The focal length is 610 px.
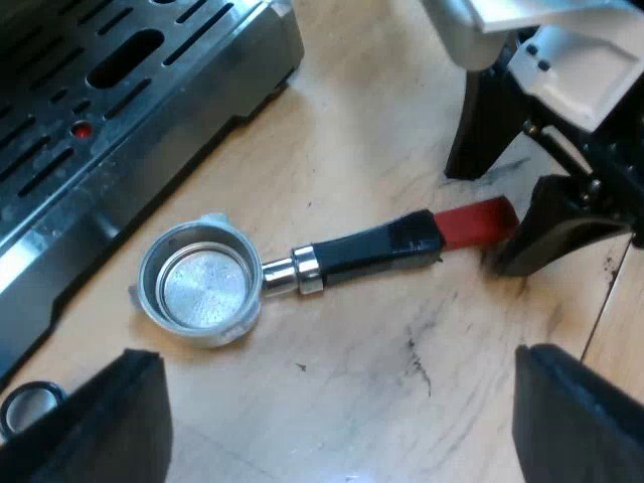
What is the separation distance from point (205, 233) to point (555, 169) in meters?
0.231

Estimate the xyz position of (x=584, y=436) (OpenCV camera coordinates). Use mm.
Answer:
(39, 27, 94)

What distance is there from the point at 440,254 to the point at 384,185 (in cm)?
6.5

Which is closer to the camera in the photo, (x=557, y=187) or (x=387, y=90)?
(x=557, y=187)

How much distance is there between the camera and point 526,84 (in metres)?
0.258

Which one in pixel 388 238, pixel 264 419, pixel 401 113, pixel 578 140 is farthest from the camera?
pixel 401 113

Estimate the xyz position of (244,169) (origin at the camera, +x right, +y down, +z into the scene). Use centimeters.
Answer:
(-5.4, -5.5, 38.3)

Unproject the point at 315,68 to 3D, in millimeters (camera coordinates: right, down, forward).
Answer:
(-10, -134, 434)

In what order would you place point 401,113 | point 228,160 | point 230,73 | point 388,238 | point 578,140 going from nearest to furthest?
point 578,140
point 388,238
point 230,73
point 228,160
point 401,113

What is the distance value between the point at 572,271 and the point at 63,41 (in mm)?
321

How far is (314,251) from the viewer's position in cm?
32.6

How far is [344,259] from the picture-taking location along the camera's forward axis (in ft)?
1.067

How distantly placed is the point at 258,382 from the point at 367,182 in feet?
0.478

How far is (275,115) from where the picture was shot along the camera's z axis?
1.340 feet

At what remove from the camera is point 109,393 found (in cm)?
9.5

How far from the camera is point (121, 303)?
32.9cm

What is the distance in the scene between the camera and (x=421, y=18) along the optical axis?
1.545 ft

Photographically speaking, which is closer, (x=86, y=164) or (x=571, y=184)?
(x=571, y=184)

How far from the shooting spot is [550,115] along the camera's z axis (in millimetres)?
277

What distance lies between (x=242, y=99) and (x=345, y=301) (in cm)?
14.1

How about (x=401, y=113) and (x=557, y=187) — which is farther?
(x=401, y=113)

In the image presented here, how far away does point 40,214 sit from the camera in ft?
0.948

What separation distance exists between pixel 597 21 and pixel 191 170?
242mm
